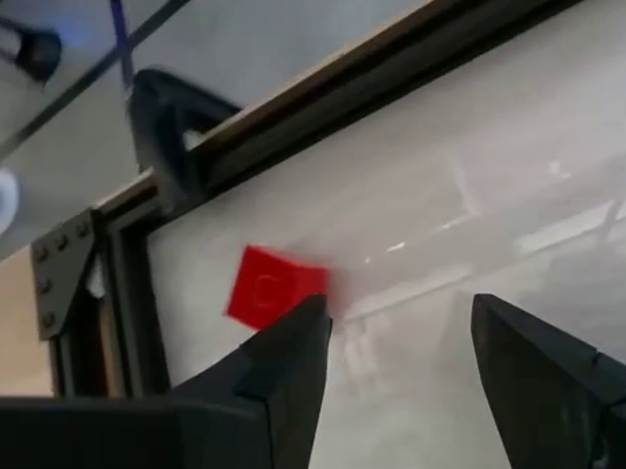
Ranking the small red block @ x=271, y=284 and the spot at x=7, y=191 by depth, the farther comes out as the spot at x=7, y=191.
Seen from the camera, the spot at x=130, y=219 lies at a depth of 24 centimetres.
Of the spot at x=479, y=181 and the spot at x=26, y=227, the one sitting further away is the spot at x=26, y=227.
